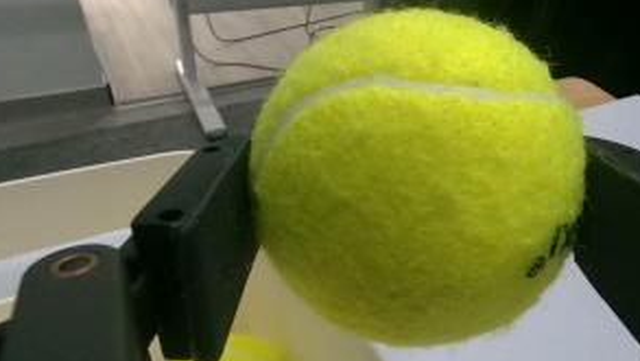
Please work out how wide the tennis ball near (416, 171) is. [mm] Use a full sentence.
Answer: In reality, the tennis ball near (416, 171) is 67mm wide.
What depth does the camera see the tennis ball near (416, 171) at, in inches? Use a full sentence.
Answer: Relative to the camera, the tennis ball near (416, 171) sits at a depth of 3.2in.
